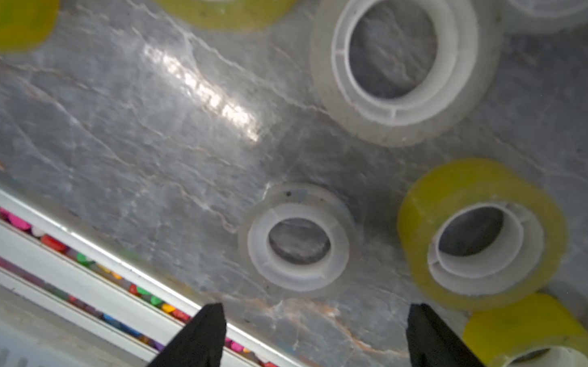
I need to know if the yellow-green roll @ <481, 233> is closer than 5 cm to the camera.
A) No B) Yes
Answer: A)
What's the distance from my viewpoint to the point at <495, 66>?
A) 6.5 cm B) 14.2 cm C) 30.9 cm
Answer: A)
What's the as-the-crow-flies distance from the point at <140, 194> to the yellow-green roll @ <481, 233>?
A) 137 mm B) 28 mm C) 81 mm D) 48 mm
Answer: A)
